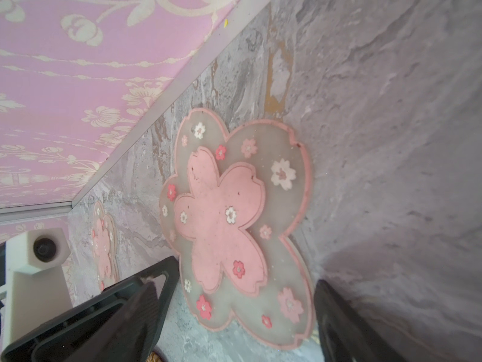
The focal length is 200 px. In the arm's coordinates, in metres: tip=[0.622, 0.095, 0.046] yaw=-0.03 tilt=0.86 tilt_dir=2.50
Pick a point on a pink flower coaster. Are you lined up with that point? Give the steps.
Pink flower coaster: pixel (235, 195)
Where the gripper would land if it went straight down: (268, 272)
Error right in the picture ≈ -0.024 m
Error up in the picture ≈ 0.039 m
Picture right, in the arm's axes = (cos(yaw), sin(yaw)) = (cos(-0.03), sin(-0.03)) = (1.000, -0.030)
Picture up, in the arm's axes = (-sin(yaw), cos(yaw)) = (0.030, 1.000)
Move = error right * picture right + error up * picture up = -0.024 * (1.000, -0.030) + 0.039 * (0.030, 1.000) = (-0.023, 0.040) m
Target = tip + move = (0.622, 0.095) + (-0.023, 0.040) = (0.599, 0.135) m
Distance to move = sqrt((-0.023)^2 + 0.040^2) = 0.046 m
Lined up (within 0.02 m)? 0.046 >= 0.02, so no
